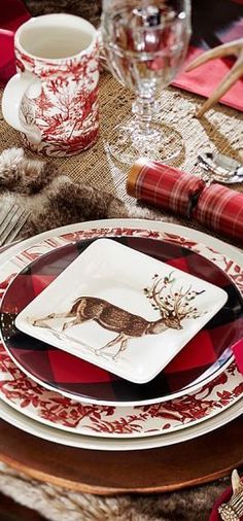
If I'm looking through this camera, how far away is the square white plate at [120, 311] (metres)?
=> That's 1.41 m.
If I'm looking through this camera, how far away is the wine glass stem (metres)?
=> That's 1.73 m.
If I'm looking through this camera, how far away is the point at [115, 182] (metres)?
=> That's 1.67 m.
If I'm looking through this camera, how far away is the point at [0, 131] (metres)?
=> That's 1.75 m.
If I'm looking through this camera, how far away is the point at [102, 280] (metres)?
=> That's 1.45 m.
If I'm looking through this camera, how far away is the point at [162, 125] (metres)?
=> That's 1.76 m.
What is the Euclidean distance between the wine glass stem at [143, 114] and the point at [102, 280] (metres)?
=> Close to 0.35 m.
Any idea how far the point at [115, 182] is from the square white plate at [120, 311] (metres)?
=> I'd say 0.29 m.
